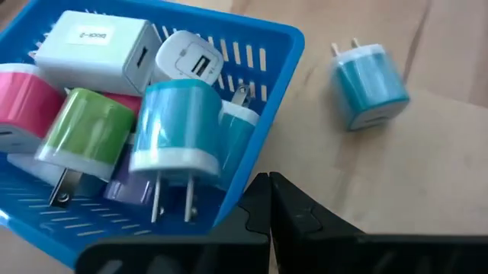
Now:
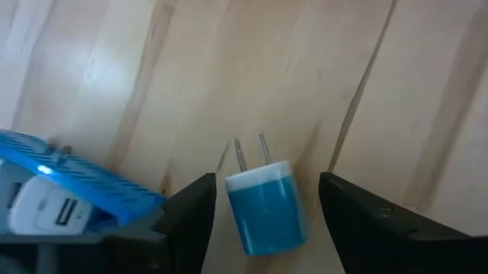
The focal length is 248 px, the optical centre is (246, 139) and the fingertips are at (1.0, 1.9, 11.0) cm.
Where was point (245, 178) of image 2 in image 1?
[346, 56]
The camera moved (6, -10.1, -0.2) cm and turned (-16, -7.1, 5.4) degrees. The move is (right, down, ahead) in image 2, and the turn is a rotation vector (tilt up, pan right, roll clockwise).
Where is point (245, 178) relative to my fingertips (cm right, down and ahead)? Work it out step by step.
In image 1: (346, 56)
Lens distortion: small
Without the rotation = (346, 56) rotated by (16, 7.1, -5.4) degrees = (390, -54)
Shift in y = -54 - 178 = -232 px
Pixels from centre = -54 - 139 = -193 px
Depth = (focal length · move down - pixels from centre · move ahead) / shift = (248 · (-10.1) - (-193) · (-0.2)) / (-232) = (-2504.8 - 38.6) / (-232) = -2543.4 / (-232) = 11.0 cm
Right of the camera = (x - centre x) · depth / focal length = (245 - 246) · 11.0 / 248 = 0.0 cm
Down from the camera = (y - centre y) · depth / focal length = (178 - 139) · 11.0 / 248 = 1.7 cm
From the fingertips = (right, down, depth) - fingertips = (0.0, 1.7, 11.0) - (1.0, 1.9, 11.0) = (-1.0, -0.2, 0.0) cm
Would the fingertips close on that exact spot? yes
